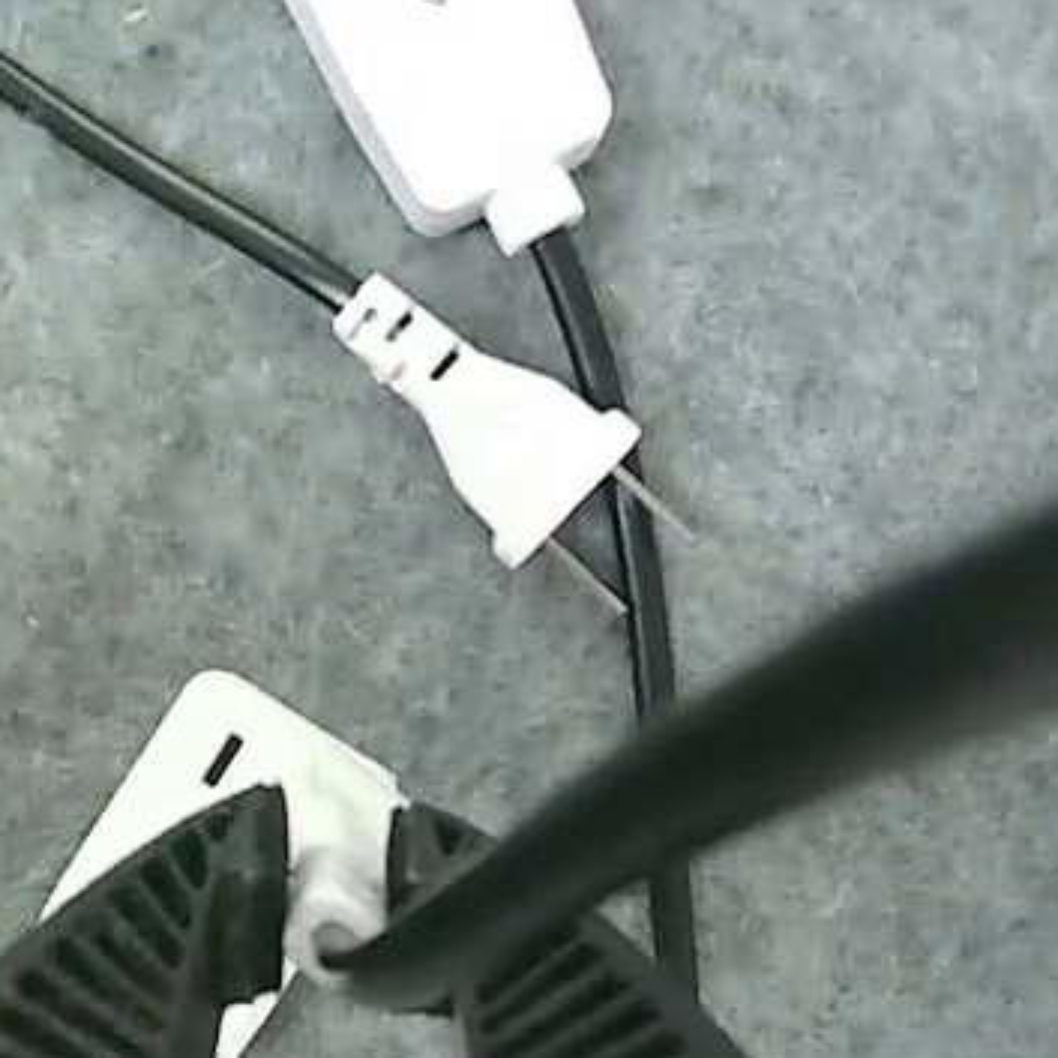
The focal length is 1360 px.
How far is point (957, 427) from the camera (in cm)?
19.2
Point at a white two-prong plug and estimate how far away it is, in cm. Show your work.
Position in the image: (499, 448)
Edges: (386, 279), (579, 505)
Size in the image = √((579 − 386)² + (505 − 279)²) = 297 px
Actual size ≈ 3.8 cm
Distance from the camera = focal length × actual size ÷ size in the image = 1360 × 3.8 ÷ 297 = 17.4 cm
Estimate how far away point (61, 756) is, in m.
0.187
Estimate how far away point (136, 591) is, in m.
0.188
